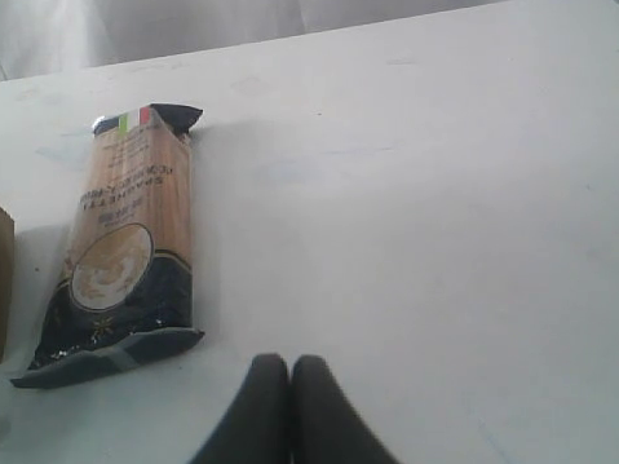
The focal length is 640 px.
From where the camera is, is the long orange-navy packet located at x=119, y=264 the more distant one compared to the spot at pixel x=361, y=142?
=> nope
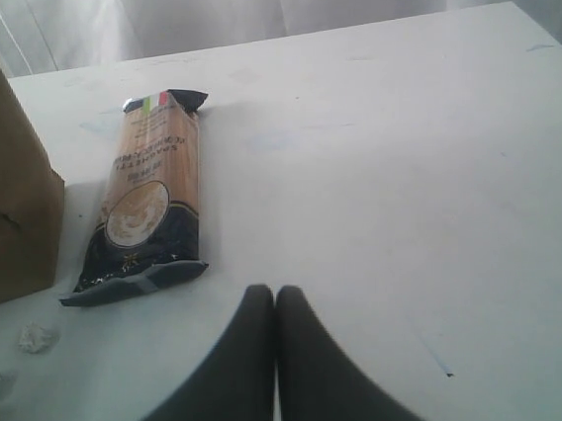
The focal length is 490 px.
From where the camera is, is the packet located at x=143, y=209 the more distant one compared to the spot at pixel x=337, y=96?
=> nope
